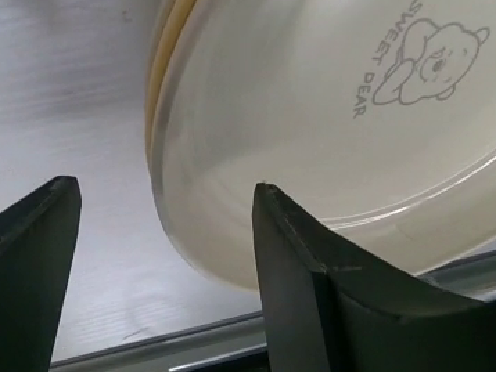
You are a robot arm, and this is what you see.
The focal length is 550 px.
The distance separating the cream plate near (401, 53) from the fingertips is 9.3 centimeters.
